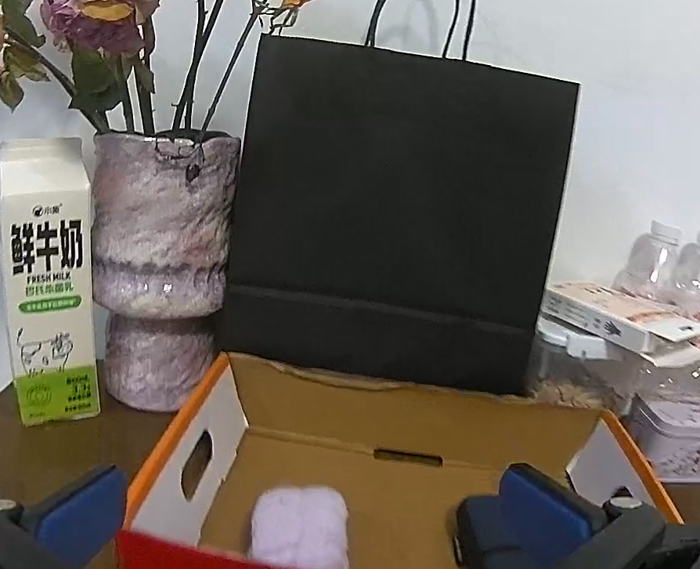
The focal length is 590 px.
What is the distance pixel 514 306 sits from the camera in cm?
45.4

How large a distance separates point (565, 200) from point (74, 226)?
1.468 feet

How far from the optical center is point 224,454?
16.35 inches

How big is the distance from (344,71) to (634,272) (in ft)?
1.170

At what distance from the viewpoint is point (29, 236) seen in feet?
1.285

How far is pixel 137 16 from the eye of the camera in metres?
0.330

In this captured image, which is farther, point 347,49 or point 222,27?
point 222,27

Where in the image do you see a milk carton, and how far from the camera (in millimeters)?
(51, 280), 411 millimeters

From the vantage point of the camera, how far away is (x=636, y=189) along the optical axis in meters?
0.544

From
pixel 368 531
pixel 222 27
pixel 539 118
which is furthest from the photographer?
pixel 222 27

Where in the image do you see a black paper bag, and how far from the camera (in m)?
(395,226), 0.447 m

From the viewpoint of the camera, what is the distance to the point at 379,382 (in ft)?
1.518

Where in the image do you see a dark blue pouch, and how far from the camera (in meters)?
[485,544], 0.336 meters

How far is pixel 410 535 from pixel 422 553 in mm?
20

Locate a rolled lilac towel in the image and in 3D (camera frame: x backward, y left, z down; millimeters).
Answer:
[301,523], at (-304, 26, 132)

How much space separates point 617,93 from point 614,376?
276 mm

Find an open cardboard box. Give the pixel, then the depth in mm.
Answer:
(339,410), 468 mm

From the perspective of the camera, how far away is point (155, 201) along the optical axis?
424mm

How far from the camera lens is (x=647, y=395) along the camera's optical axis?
0.520m

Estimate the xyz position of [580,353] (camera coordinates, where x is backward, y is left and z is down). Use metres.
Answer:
(-0.458, -0.193, 0.055)

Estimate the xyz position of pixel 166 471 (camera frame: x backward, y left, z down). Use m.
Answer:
(-0.314, 0.106, 0.107)

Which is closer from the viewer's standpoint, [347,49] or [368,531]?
[368,531]
